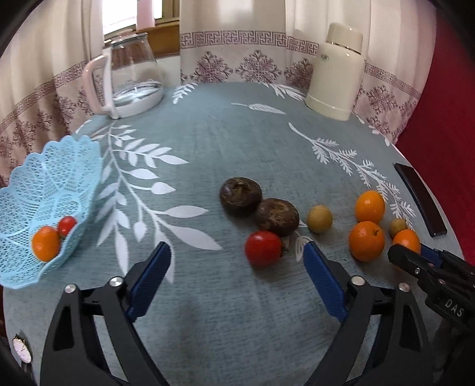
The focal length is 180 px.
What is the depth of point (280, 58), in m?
0.446
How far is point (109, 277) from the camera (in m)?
0.120
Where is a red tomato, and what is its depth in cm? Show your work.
Position in the image: (263, 248)
Opposite edges: (244, 249), (283, 249)
Apparent size = 283 - 244 = 39 px
True size ~ 2.9 cm
Distance from the camera = focal length * true size / apparent size = 180 * 2.9 / 39 = 13.4 cm
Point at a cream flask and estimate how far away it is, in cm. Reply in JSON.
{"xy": [336, 74], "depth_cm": 29.2}
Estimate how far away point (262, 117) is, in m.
0.312
